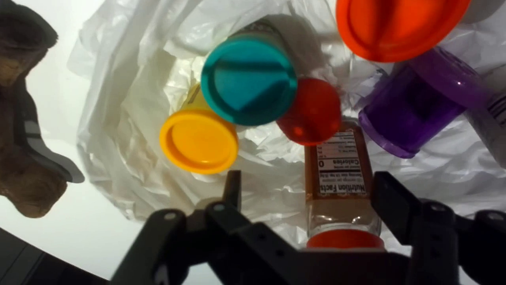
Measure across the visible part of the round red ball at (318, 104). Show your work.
Physical span ≈ 4.2 cm
Endpoints: (298, 143), (329, 83)
Span in the image = √((329 - 298)² + (143 - 83)²) = 68 px
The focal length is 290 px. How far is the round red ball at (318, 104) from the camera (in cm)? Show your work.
Depth = focal length · physical span / span in the image = 290 · 4.2 / 68 = 17.9 cm
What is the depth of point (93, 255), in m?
0.45
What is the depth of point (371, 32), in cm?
13.1
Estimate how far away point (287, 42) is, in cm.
18.1
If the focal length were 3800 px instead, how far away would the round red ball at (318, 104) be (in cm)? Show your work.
Depth = focal length · physical span / span in the image = 3800 · 4.2 / 68 = 234.7 cm
